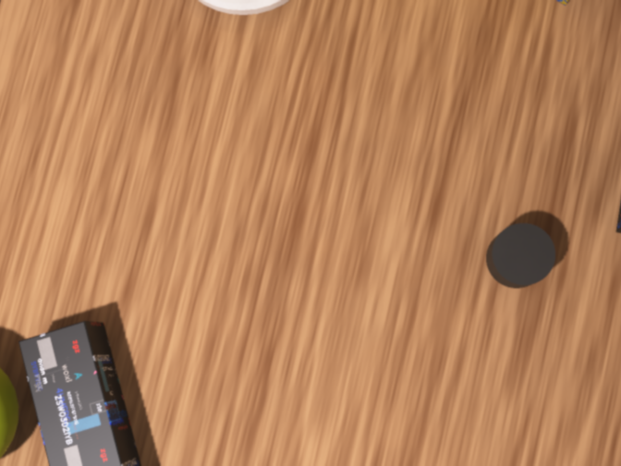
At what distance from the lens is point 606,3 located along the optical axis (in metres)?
0.560

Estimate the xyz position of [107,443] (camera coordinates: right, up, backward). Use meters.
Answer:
(-0.120, -0.124, -0.506)

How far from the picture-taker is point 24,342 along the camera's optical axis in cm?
51.7

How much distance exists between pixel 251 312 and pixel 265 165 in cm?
9.6

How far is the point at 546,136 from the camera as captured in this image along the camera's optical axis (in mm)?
551

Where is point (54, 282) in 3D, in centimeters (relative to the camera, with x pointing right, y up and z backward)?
(-16.8, -3.2, -56.1)

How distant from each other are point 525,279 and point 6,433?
32.2cm

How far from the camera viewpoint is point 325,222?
0.554 metres

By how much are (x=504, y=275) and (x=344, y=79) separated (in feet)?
0.547

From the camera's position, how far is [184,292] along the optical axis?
0.554m

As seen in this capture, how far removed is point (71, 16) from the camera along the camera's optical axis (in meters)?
0.585

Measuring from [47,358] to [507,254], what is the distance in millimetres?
284

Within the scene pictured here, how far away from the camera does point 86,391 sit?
1.675 ft

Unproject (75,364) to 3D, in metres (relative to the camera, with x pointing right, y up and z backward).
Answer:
(-0.141, -0.079, -0.513)

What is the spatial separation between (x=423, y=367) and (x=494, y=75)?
195mm

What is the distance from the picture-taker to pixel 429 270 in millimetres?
545

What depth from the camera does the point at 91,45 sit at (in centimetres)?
58.1
